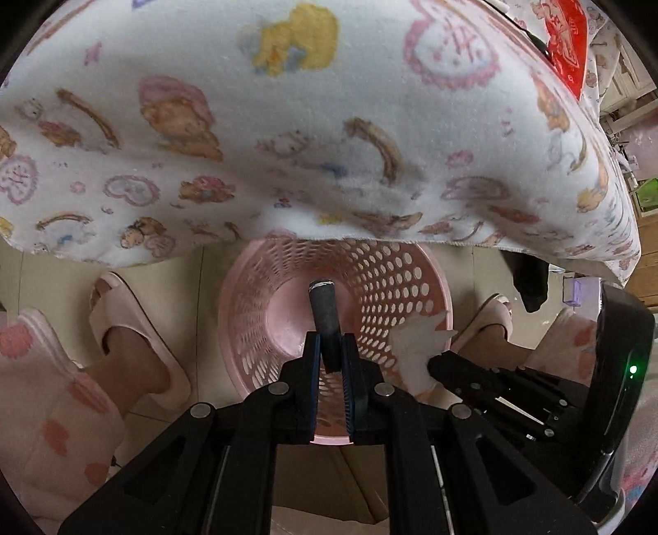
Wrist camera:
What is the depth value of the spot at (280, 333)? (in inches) 16.4 inches
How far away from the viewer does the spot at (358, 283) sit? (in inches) 16.0 inches
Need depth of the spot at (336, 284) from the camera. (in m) 0.444 metres
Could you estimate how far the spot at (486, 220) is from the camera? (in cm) 13.1 centimetres
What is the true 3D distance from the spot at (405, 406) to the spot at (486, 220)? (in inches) 4.8 inches
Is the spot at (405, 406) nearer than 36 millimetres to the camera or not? no
